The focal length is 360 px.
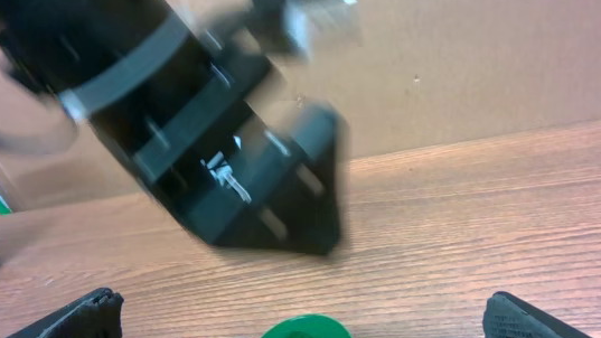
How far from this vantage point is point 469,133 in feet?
1.893

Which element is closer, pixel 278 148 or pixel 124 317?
pixel 124 317

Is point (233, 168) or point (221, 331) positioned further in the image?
point (221, 331)

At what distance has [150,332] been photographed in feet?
1.232

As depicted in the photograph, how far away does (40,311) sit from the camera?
1.532 ft

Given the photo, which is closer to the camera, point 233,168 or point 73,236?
point 233,168

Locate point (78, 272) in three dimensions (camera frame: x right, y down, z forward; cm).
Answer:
(-32.3, 15.2, 53.4)

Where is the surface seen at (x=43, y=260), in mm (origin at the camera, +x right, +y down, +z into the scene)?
(-426, 151, 607)

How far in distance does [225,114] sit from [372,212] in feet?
1.194

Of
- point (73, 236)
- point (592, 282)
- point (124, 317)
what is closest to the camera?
point (124, 317)

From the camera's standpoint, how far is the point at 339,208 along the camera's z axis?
0.164 m

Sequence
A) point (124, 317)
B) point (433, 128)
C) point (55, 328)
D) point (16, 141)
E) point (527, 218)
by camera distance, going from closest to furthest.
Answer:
point (55, 328), point (124, 317), point (527, 218), point (433, 128), point (16, 141)

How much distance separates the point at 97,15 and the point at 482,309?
322 mm

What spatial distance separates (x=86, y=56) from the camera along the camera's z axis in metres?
0.125

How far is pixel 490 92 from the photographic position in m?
0.543

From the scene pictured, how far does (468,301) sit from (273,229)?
241mm

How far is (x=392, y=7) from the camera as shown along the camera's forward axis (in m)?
0.521

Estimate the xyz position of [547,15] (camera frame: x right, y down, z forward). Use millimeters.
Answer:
(337, -210, 483)

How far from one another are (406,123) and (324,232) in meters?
0.469

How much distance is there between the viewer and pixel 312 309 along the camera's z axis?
0.343 metres

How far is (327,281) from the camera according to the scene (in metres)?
0.373

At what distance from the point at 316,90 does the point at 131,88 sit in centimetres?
48.7

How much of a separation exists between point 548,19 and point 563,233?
31.4 cm
